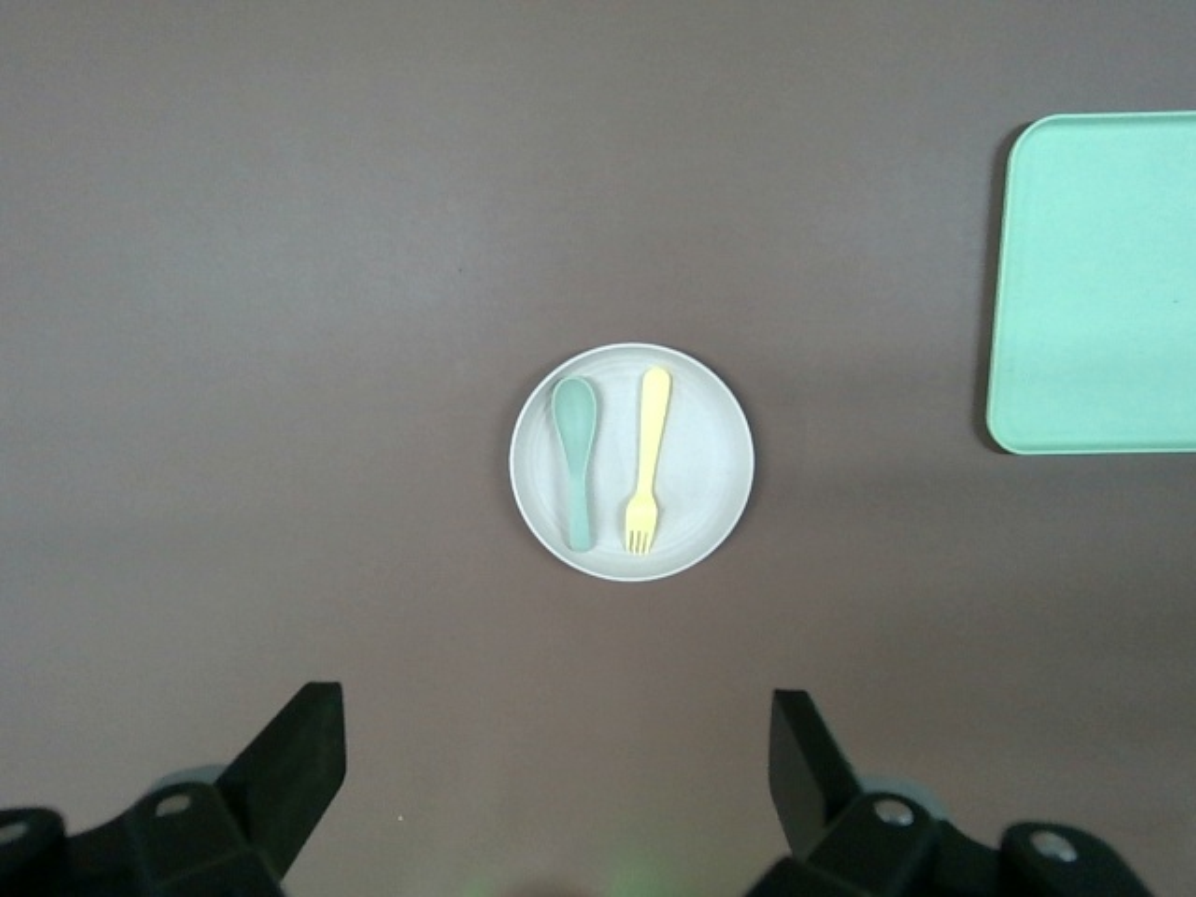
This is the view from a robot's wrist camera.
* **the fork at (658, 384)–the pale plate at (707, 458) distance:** 3 in
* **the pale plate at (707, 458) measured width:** 8 in
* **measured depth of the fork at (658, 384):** 23 in
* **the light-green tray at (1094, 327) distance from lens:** 23 in
